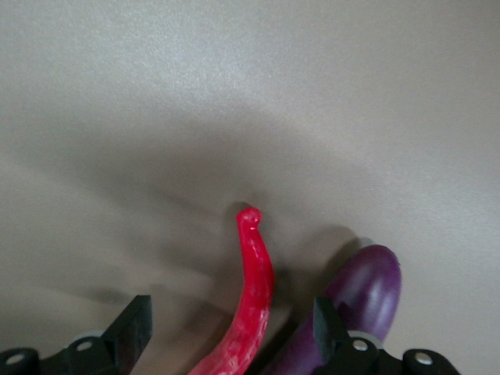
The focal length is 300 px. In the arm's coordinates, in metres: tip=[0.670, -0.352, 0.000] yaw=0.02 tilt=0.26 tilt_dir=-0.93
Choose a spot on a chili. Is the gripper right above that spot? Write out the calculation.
Chili: pixel (251, 305)
Where the gripper would land: (233, 305)
Error right in the image: about 0.009 m
Error up in the image: about 0.004 m
Image right, in the arm's axes = (cos(yaw), sin(yaw)) = (cos(0.02), sin(0.02)) = (1.000, 0.020)
Image up, in the arm's axes = (-sin(yaw), cos(yaw)) = (-0.020, 1.000)
Move = error right * image right + error up * image up = 0.009 * (1.000, 0.020) + 0.004 * (-0.020, 1.000) = (0.009, 0.004) m
Goal = tip + move = (0.670, -0.352) + (0.009, 0.004) = (0.679, -0.348) m
Length of the move = sqrt(0.009^2 + 0.004^2) = 0.010 m
Lined up (within 0.02 m)? 0.010 < 0.02, so yes
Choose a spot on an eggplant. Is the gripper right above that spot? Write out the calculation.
Eggplant: pixel (366, 287)
Where the gripper would land: (233, 305)
Error right in the image: about 0.063 m
Error up in the image: about 0.017 m
Image right, in the arm's axes = (cos(yaw), sin(yaw)) = (cos(0.02), sin(0.02)) = (1.000, 0.020)
Image up, in the arm's axes = (-sin(yaw), cos(yaw)) = (-0.020, 1.000)
Move = error right * image right + error up * image up = 0.063 * (1.000, 0.020) + 0.017 * (-0.020, 1.000) = (0.063, 0.018) m
Goal = tip + move = (0.670, -0.352) + (0.063, 0.018) = (0.733, -0.334) m
Length of the move = sqrt(0.063^2 + 0.018^2) = 0.066 m
Lined up (within 0.02 m)? 0.066 >= 0.02, so no
